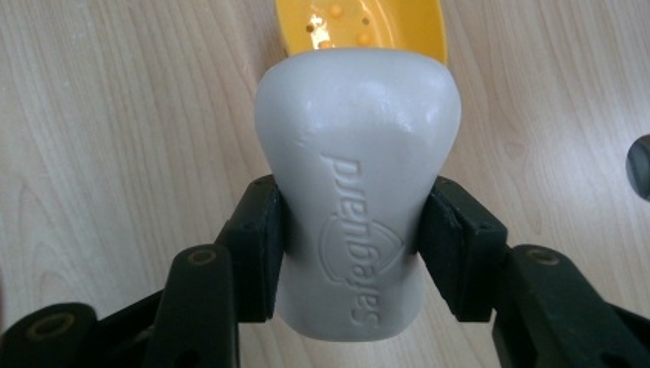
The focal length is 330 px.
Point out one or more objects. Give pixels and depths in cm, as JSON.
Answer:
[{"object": "orange dish", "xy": [361, 26], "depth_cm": 17.9}]

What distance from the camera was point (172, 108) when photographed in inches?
7.36

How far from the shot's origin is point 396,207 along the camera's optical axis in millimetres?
79

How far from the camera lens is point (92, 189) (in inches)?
7.00

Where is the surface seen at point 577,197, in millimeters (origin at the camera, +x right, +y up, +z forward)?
(170, -9, 223)

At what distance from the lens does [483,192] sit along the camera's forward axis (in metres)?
0.213

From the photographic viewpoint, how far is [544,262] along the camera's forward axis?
0.065m

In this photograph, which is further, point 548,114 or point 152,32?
point 548,114

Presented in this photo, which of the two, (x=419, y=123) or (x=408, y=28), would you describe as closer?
(x=419, y=123)

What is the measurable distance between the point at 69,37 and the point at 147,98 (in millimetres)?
53

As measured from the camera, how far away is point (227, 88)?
192mm

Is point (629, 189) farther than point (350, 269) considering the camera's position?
Yes

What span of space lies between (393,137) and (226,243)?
0.042 metres

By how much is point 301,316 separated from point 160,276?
0.124 meters

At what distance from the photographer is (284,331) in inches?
7.42

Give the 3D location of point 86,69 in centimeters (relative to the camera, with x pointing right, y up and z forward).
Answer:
(-13.0, 6.2, 18.1)

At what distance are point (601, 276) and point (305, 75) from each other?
0.254 metres

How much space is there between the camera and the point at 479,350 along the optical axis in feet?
0.674
